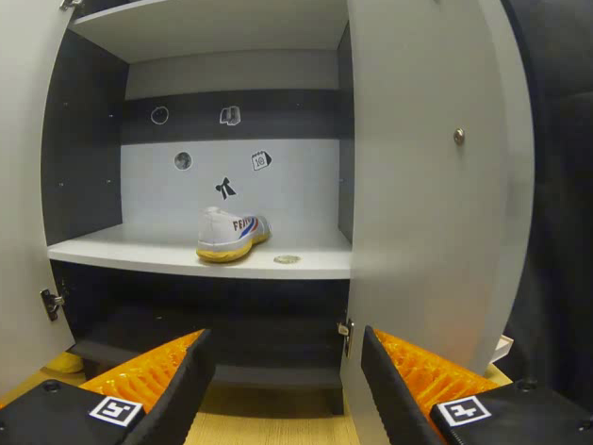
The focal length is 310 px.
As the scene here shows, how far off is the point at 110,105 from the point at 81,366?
632 mm

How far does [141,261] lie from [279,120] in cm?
39.5

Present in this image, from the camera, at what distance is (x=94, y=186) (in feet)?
1.676

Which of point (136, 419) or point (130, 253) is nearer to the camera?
point (136, 419)

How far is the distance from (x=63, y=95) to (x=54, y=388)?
0.524 meters

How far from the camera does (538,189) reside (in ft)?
2.324

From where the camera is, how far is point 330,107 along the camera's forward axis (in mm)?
570

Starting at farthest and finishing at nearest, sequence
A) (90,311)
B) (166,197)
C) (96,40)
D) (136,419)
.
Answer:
(166,197)
(90,311)
(96,40)
(136,419)

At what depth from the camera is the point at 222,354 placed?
1.542 ft

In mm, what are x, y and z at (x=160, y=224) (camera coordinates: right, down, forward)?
(-289, 4, 620)

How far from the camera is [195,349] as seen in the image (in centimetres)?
12.1

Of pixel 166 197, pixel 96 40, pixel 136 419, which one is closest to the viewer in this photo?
pixel 136 419

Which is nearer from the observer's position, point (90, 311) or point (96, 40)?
point (96, 40)

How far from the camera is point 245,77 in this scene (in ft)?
1.835

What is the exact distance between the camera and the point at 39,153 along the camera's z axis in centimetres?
33.7

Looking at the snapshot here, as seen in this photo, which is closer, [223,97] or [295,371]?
[295,371]

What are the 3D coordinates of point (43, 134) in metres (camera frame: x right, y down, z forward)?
(-0.384, -0.159, 0.339)

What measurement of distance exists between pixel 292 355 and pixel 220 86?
1.951 ft

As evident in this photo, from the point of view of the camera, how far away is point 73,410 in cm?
5.5

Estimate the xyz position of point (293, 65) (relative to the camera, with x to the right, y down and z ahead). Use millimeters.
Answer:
(-1, -358, 551)

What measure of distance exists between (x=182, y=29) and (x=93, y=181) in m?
0.364

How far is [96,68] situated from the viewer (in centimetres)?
43.4

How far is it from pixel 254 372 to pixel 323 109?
549 millimetres
